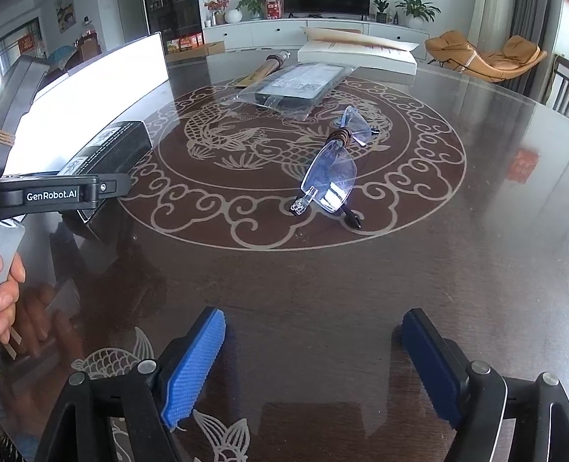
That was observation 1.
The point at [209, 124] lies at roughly 263 millimetres from the camera.
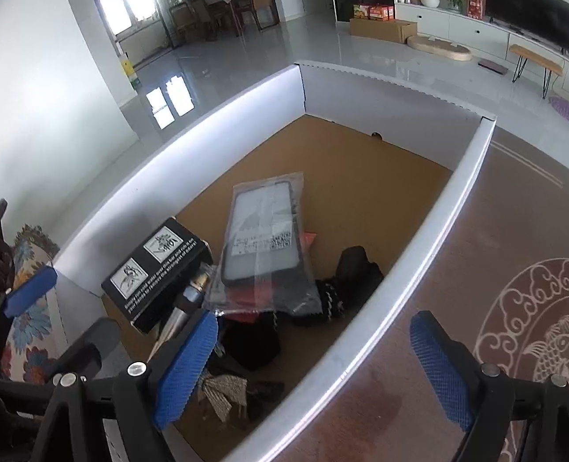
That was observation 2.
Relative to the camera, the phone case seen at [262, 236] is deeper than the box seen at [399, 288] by 111 millimetres.
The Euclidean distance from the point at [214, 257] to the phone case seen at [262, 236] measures 85 millimetres.
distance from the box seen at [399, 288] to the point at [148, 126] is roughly 2440 millimetres
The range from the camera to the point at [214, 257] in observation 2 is 306 millimetres.
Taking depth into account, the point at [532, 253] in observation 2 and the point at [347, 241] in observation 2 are 235 millimetres apart.
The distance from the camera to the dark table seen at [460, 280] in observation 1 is 126 millimetres.
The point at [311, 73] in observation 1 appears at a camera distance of 322 millimetres.
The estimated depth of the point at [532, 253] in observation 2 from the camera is 222 millimetres.
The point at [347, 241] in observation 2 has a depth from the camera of 280 millimetres.
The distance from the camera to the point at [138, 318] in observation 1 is 128 millimetres.
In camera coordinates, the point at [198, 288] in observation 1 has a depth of 138 millimetres.
